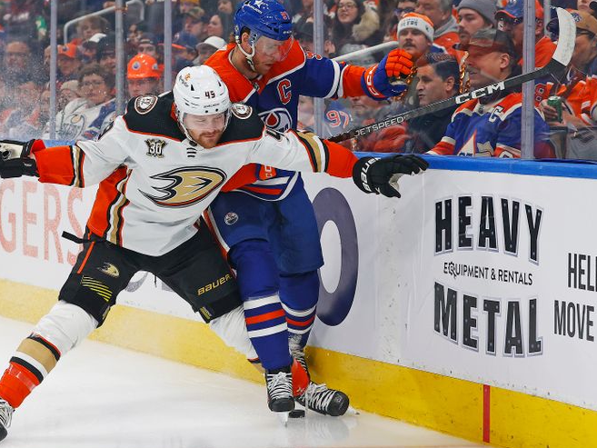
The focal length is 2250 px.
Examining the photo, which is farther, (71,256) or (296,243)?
(71,256)

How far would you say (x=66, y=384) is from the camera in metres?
8.65

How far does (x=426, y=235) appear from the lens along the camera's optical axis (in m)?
7.32

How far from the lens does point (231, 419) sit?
7.59 meters

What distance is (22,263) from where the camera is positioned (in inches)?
449

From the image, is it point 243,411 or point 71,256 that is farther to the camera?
point 71,256

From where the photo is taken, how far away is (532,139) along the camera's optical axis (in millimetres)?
7349

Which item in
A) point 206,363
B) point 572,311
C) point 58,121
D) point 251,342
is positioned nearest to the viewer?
point 572,311

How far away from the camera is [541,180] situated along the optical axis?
21.4 feet

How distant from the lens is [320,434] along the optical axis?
23.3 feet

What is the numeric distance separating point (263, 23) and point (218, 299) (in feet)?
3.05

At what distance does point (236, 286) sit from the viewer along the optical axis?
741 centimetres

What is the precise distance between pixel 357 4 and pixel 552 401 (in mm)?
2903

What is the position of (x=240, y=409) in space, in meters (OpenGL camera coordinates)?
(-0.20, -0.65, -7.86)

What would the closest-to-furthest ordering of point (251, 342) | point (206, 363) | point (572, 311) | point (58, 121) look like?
1. point (572, 311)
2. point (251, 342)
3. point (206, 363)
4. point (58, 121)

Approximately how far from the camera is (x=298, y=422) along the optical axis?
7.46 metres

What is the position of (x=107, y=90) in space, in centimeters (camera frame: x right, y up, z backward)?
(-93, 65, -1099)

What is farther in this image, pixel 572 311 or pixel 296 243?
pixel 296 243

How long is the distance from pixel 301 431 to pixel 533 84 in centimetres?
136

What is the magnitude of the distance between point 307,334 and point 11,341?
2648 millimetres

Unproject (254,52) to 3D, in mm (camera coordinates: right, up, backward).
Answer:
(-140, 551, -7237)

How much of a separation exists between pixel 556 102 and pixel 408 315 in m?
0.85

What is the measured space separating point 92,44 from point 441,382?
458cm
